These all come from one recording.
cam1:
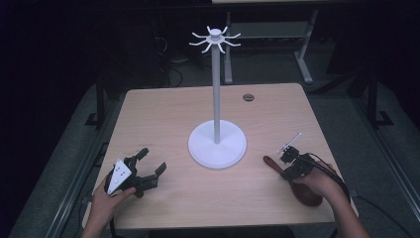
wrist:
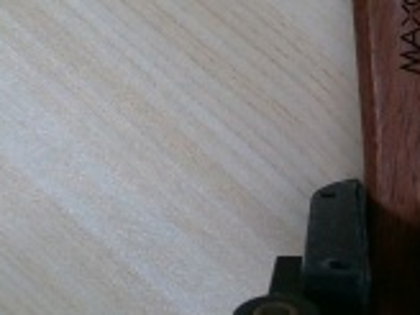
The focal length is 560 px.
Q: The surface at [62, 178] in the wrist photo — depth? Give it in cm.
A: Close to 12 centimetres.
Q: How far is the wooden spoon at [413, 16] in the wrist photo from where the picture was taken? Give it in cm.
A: I'd say 8 centimetres.
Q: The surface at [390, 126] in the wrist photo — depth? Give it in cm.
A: It's about 8 centimetres away.
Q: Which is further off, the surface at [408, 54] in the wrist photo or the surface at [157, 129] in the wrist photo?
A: the surface at [157, 129] in the wrist photo
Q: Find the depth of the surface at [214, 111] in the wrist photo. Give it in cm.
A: Depth: 12 centimetres.
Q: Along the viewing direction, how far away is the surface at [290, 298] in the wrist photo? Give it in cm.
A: The surface at [290, 298] in the wrist photo sits about 7 centimetres away.
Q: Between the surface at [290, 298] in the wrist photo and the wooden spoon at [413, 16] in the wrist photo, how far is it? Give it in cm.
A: Around 4 centimetres, point to point.
